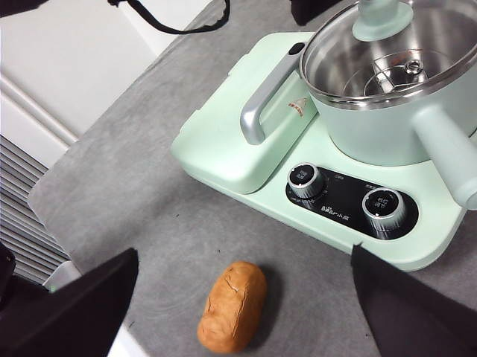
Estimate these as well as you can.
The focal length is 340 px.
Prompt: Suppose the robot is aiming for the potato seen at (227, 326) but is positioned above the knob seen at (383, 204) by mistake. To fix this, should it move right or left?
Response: left

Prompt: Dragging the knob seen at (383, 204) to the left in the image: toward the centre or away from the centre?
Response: toward the centre

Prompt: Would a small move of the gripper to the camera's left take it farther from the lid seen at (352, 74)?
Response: yes

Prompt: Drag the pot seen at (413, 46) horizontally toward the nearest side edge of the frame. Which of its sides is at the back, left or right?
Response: left

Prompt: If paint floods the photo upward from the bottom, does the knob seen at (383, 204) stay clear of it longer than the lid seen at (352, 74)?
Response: no

